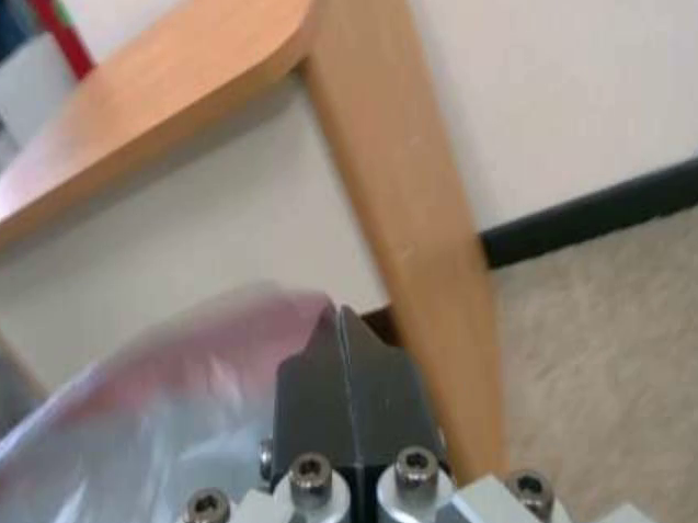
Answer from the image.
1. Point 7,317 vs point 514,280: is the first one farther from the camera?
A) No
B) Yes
A
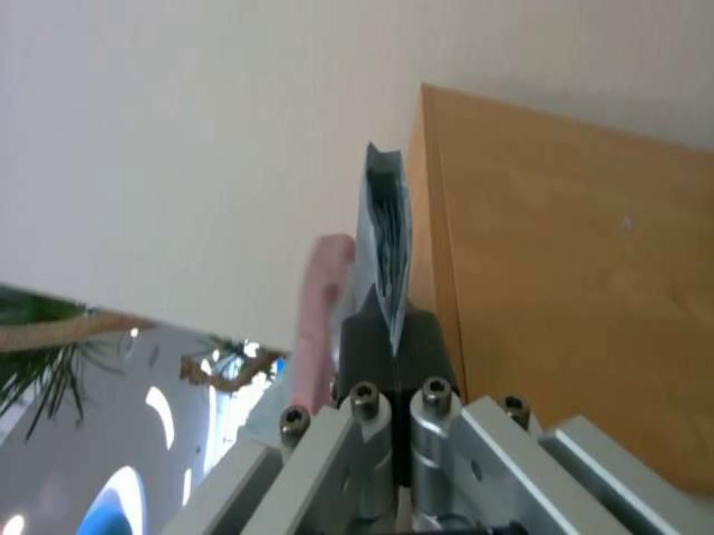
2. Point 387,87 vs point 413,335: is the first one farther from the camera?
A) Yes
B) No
A
